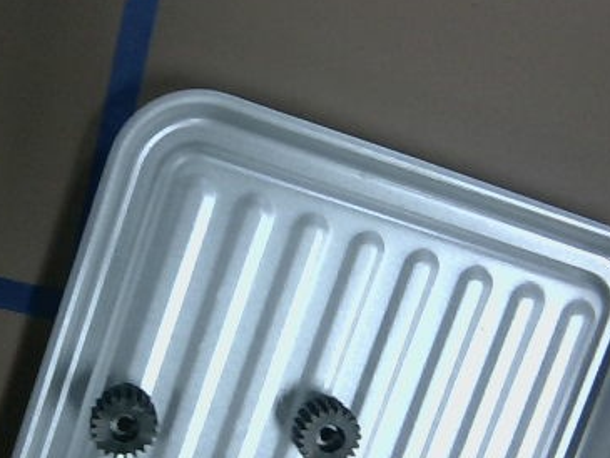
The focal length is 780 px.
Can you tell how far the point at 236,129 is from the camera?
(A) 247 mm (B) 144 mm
(A) 247 mm
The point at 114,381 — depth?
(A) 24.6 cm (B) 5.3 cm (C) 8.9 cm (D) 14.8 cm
(A) 24.6 cm
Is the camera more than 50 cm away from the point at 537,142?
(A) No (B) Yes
(A) No
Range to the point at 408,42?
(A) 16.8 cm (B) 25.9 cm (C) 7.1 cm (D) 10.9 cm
(B) 25.9 cm
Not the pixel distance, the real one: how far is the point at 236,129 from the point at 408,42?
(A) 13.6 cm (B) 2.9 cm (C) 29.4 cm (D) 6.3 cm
(D) 6.3 cm
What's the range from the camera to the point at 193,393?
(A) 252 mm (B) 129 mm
(A) 252 mm
